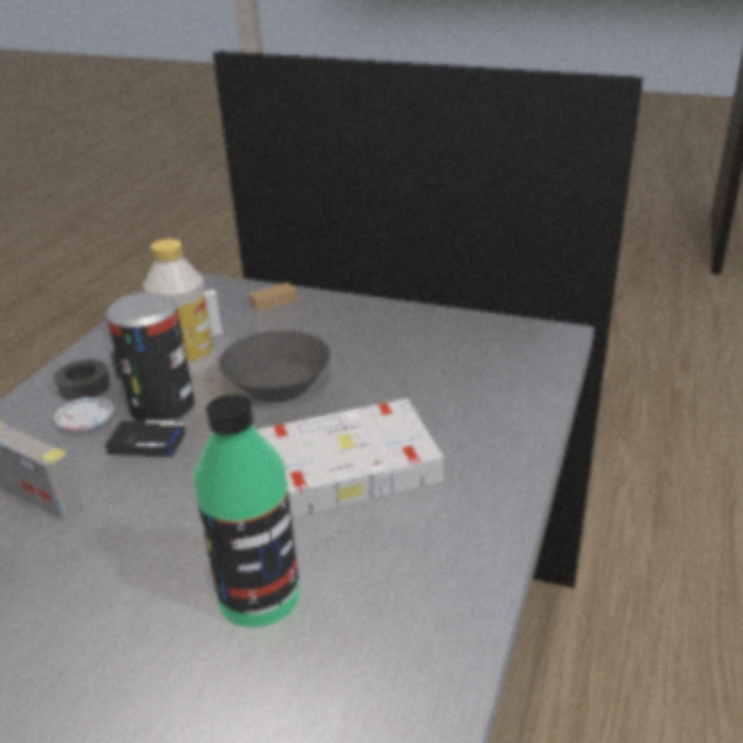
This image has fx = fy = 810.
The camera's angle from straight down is 58°.
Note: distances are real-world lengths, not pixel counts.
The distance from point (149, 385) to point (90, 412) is 0.095 m.
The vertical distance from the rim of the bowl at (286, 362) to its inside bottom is 0.029 m.
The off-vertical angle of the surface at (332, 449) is 90°.
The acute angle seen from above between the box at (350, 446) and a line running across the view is 17°.
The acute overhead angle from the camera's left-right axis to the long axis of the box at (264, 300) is 30°.
